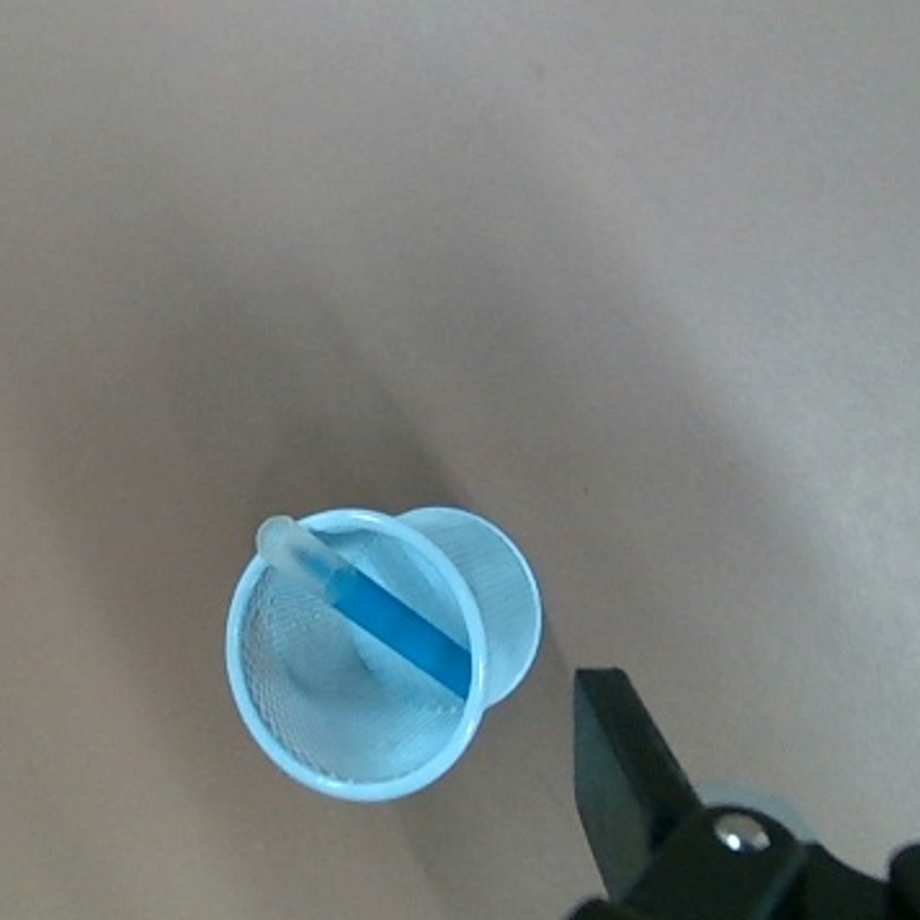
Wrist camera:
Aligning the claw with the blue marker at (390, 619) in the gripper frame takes 2.7 cm right and 5.9 cm down.
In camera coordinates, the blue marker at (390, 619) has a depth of 33.4 cm.
